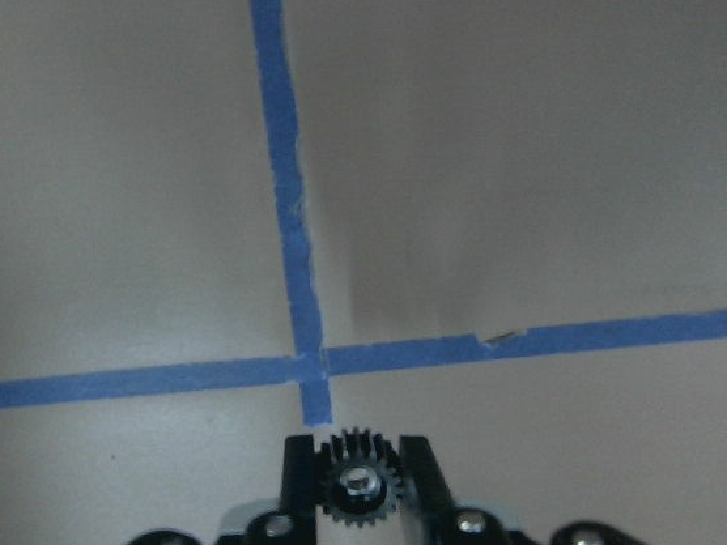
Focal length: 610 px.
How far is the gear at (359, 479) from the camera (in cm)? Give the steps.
True size ~ 2.2 cm
Opposite edges: (355, 428), (363, 525)
Size in the image = sqrt((363 - 355)**2 + (525 - 428)**2) = 97 px
Distance = focal length * true size / size in the image = 610 * 2.2 / 97 = 13.8 cm
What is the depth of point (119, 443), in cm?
21.0
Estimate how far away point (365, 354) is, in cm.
20.1
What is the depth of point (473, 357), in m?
0.200
